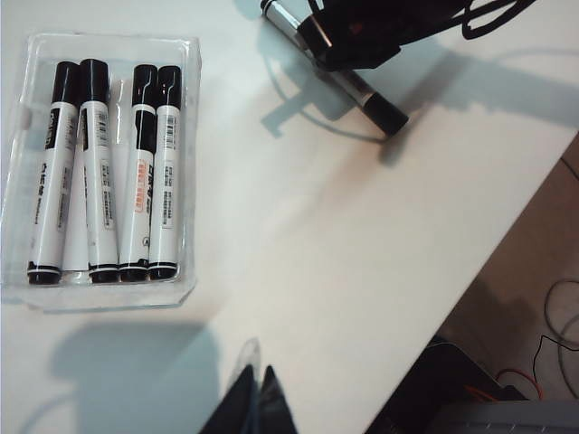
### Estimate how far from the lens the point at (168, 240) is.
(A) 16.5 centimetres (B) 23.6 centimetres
(B)

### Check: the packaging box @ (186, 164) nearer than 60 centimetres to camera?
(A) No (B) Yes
(B)

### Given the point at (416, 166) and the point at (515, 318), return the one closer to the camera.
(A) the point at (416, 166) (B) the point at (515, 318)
(A)

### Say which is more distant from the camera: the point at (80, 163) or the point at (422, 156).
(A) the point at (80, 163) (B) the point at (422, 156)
(B)

